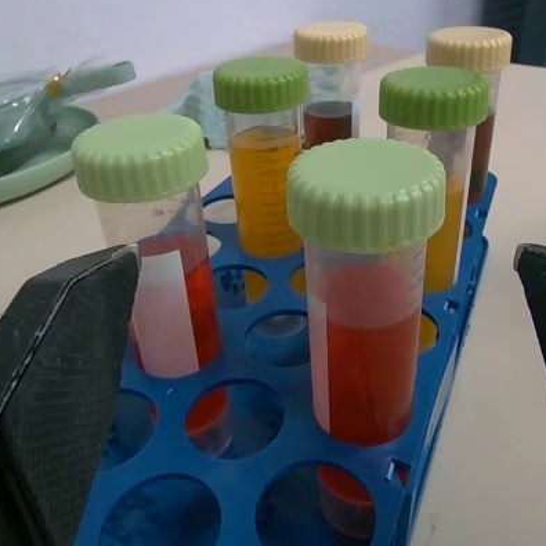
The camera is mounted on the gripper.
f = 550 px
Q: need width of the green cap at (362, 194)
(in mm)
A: About 33 mm, judging by the image.
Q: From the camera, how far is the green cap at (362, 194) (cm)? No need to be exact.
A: The green cap at (362, 194) sits about 11 cm away.
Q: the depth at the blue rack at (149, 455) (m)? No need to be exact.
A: The depth is 0.14 m.
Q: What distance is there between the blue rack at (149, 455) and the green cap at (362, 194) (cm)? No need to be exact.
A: That's roughly 9 cm.
